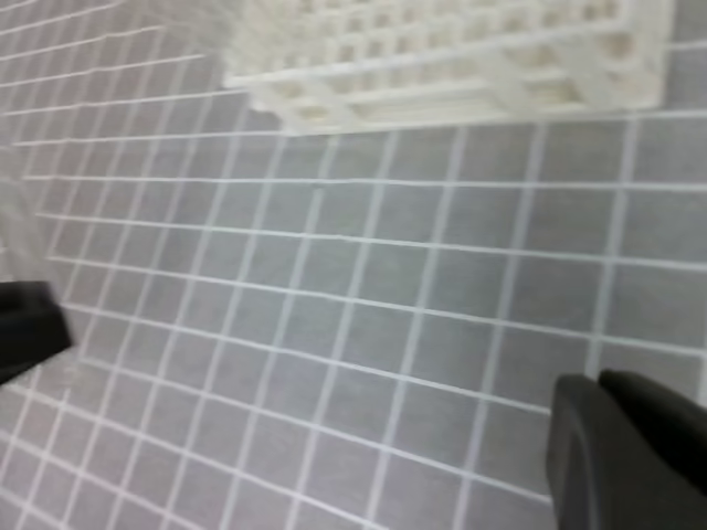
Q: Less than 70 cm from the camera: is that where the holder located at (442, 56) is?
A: Yes.
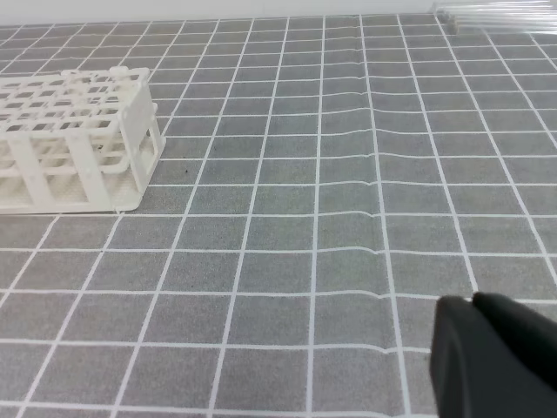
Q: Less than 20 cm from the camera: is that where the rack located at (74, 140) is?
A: No.
